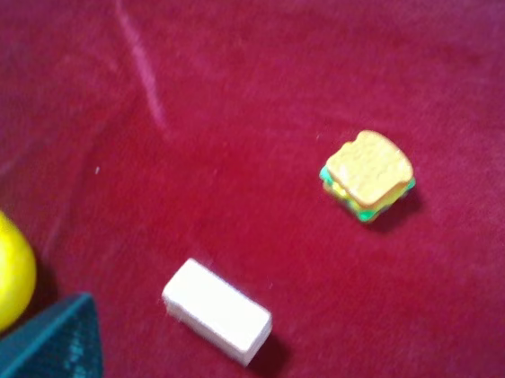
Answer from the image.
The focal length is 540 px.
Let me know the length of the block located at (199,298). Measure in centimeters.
Around 7.0 cm long.
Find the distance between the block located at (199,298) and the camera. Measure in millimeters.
Maybe 332 mm.
